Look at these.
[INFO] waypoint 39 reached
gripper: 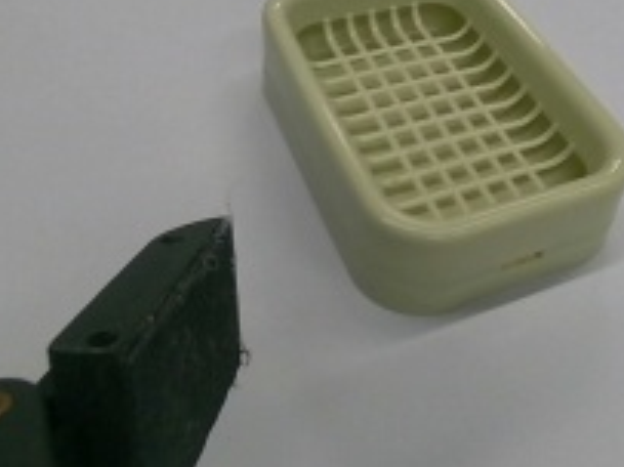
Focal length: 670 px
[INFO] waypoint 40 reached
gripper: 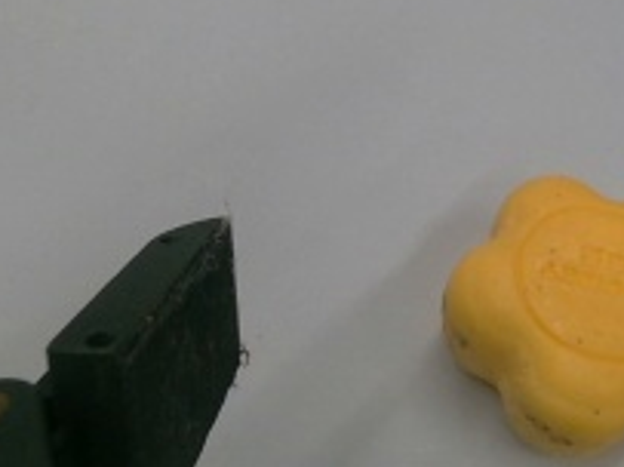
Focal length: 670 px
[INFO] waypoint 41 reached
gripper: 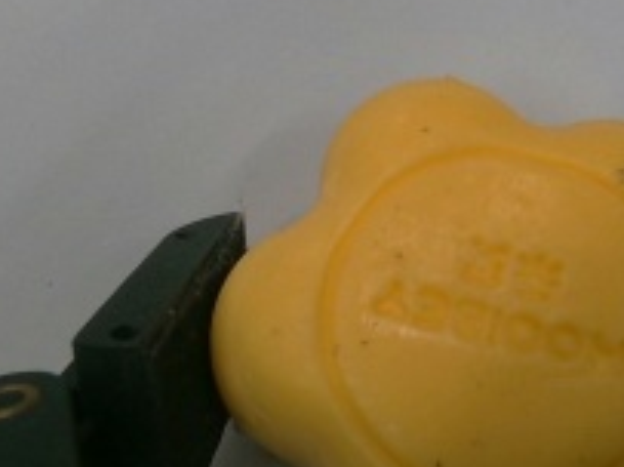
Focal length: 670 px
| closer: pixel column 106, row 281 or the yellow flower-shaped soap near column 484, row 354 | The yellow flower-shaped soap near column 484, row 354 |
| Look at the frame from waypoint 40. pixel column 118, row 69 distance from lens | 232 millimetres |
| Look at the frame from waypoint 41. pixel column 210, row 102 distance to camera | 120 millimetres |
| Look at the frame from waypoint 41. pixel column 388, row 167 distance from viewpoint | 68 millimetres |
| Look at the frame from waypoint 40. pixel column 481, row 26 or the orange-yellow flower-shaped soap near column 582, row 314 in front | The orange-yellow flower-shaped soap near column 582, row 314 |
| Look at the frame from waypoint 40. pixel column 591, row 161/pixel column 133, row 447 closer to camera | Pixel column 133, row 447 |
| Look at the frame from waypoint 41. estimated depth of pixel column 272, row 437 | 68 millimetres |
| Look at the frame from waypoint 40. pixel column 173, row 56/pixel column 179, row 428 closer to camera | Pixel column 179, row 428 |
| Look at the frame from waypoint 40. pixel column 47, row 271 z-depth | 193 millimetres |
